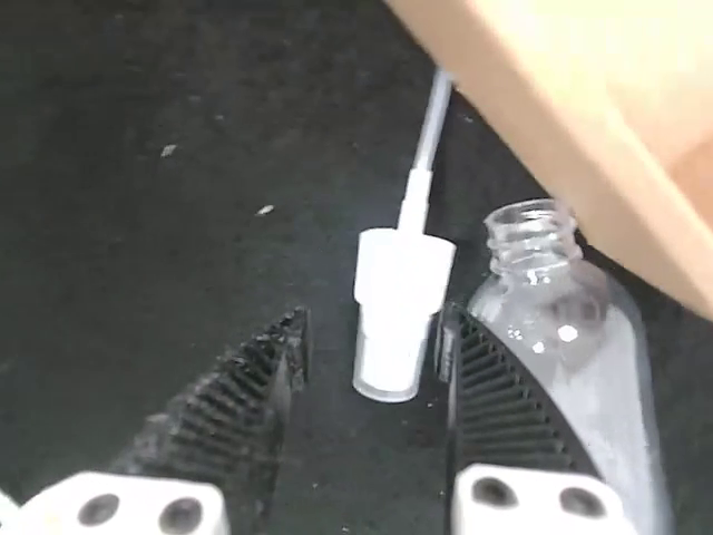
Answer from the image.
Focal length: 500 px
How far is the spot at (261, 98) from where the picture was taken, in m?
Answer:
About 0.12 meters
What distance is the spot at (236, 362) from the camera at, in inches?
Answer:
About 4 inches
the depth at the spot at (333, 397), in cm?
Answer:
About 15 centimeters
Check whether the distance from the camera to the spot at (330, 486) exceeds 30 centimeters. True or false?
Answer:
False
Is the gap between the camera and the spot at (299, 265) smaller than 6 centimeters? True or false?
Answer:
False
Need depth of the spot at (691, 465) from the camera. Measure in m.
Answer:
About 0.16 meters
